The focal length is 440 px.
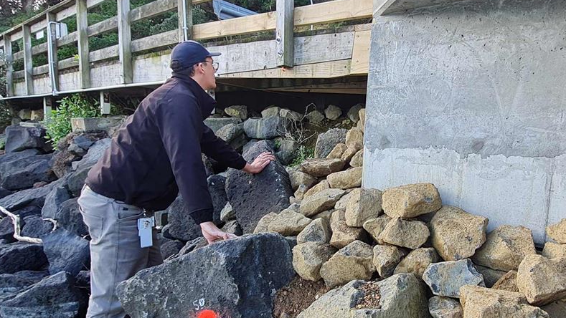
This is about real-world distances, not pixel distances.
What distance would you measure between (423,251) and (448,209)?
0.35 meters

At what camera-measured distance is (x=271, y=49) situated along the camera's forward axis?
14.3 ft

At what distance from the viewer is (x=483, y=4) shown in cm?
240

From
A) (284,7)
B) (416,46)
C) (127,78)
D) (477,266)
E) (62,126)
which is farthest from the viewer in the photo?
(62,126)

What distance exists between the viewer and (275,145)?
4563mm

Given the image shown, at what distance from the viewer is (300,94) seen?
506 cm

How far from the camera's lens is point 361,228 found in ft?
8.09

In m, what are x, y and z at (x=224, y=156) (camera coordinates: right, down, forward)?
(-0.43, -0.02, 3.13)

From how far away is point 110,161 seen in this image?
2.74 m

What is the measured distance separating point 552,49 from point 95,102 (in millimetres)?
7639

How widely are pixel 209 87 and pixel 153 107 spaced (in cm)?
45

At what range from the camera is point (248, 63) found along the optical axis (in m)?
4.59

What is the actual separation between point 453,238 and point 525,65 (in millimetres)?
947

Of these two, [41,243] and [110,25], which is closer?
[41,243]

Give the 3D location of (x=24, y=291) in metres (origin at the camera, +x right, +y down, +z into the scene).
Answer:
(-2.22, 1.14, 3.55)

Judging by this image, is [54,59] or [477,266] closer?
[477,266]

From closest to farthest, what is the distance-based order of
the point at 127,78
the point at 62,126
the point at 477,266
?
1. the point at 477,266
2. the point at 127,78
3. the point at 62,126

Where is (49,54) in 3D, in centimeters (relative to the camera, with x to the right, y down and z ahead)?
(-495, -223, 893)

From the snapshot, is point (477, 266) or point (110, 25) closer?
point (477, 266)

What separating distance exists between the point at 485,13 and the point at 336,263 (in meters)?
1.53

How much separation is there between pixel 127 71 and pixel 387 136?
16.2 ft

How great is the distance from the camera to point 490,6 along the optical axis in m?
2.38

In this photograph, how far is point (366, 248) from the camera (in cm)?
234
